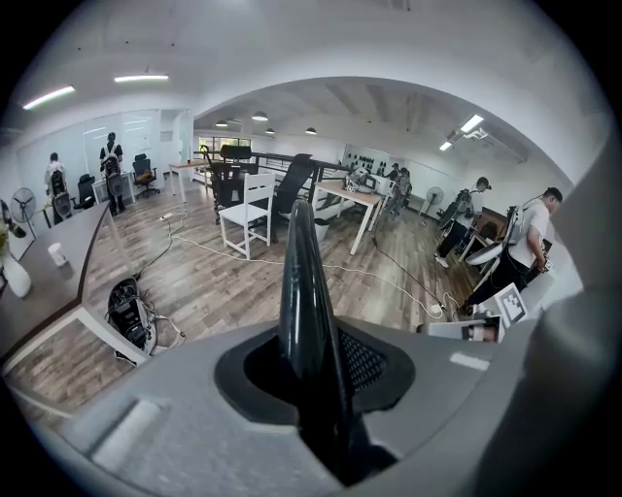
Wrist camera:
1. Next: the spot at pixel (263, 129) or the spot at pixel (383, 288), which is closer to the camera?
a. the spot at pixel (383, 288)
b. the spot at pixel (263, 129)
a. the spot at pixel (383, 288)
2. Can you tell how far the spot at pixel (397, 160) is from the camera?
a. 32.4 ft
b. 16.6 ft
b. 16.6 ft
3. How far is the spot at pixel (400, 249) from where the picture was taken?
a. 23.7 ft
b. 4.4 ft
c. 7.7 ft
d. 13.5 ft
c. 7.7 ft
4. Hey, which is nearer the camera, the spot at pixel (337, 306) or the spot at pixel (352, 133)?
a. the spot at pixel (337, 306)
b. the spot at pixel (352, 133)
a. the spot at pixel (337, 306)
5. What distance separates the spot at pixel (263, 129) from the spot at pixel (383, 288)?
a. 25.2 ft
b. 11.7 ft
a. 25.2 ft
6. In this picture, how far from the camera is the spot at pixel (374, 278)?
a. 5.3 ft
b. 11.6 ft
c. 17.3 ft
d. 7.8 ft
a. 5.3 ft
